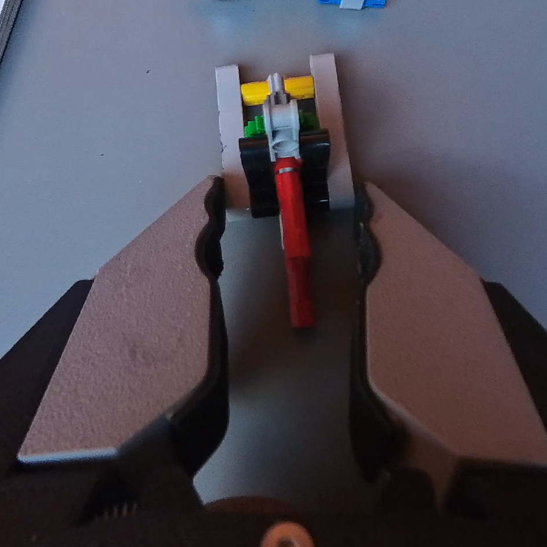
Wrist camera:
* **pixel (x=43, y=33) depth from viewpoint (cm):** 16.2
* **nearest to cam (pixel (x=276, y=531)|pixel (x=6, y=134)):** pixel (x=276, y=531)
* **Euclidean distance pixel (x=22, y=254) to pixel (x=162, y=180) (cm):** 5.0
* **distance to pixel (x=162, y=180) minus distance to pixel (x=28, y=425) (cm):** 8.4
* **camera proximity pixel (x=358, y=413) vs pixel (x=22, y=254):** pixel (x=358, y=413)
